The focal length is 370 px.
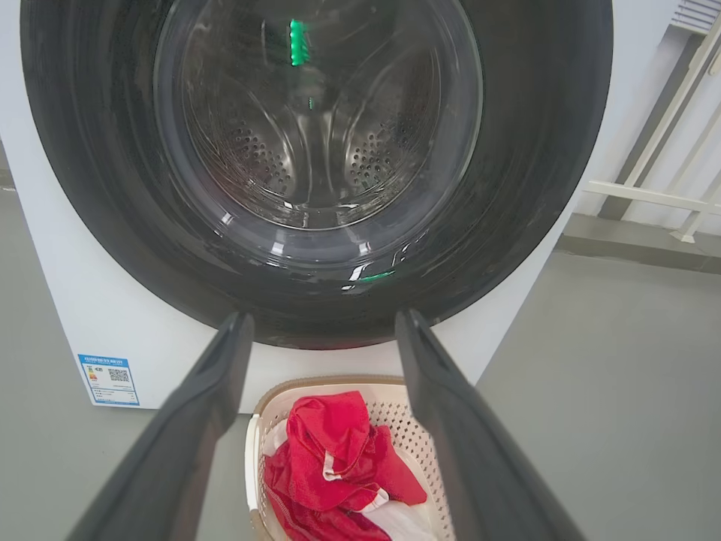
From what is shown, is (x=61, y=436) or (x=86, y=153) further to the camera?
(x=61, y=436)

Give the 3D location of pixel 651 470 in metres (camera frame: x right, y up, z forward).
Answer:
(0.511, -0.352, 0.677)

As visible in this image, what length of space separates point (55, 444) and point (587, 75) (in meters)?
0.784

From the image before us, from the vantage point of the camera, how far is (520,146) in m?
0.343

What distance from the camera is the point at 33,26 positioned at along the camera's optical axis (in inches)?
9.13

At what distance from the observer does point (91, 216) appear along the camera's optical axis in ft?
1.073

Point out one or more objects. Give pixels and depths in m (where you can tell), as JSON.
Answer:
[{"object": "perforated drum", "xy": [368, 157]}, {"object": "blue sticker", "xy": [107, 379], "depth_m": 0.504}]

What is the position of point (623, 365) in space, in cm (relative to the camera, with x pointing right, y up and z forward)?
(61.5, -22.3, 91.0)

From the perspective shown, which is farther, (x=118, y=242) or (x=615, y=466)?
(x=615, y=466)

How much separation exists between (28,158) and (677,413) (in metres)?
1.178

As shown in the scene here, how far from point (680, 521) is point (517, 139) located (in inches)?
26.95

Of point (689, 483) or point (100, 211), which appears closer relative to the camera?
point (100, 211)

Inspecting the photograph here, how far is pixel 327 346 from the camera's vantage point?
0.448 metres

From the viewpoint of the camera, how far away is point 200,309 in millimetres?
406

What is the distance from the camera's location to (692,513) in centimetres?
61.8

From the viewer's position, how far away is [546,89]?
1.033ft

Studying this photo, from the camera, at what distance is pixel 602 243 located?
1.457 meters

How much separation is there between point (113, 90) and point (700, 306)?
1.590m
